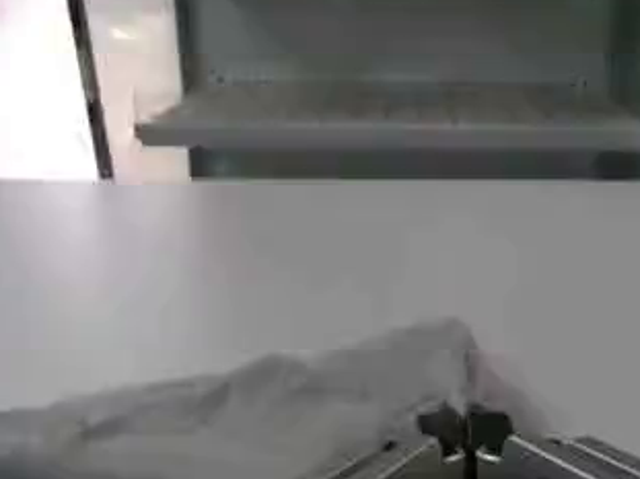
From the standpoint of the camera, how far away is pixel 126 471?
255mm

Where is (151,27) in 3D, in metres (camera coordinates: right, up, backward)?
(-0.392, 0.504, -1.763)

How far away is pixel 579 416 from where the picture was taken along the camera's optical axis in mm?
282

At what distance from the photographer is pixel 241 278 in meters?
0.44

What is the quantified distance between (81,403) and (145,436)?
0.128ft

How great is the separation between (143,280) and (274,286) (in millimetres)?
83

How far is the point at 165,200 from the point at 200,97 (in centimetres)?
84.9

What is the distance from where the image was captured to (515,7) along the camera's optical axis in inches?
55.71

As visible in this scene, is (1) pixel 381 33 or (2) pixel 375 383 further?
(1) pixel 381 33

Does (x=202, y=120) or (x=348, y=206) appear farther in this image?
(x=202, y=120)

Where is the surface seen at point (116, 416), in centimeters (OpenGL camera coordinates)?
(-8.2, -7.3, -29.6)

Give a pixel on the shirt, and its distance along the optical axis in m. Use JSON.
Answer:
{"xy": [194, 428], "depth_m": 0.291}

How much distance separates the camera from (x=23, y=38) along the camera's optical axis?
72.66 inches

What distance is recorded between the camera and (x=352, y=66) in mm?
1517

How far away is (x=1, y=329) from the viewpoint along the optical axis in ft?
1.31

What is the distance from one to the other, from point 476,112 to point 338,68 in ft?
1.32

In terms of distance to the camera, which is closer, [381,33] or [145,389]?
[145,389]

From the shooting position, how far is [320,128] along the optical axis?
117.7 cm
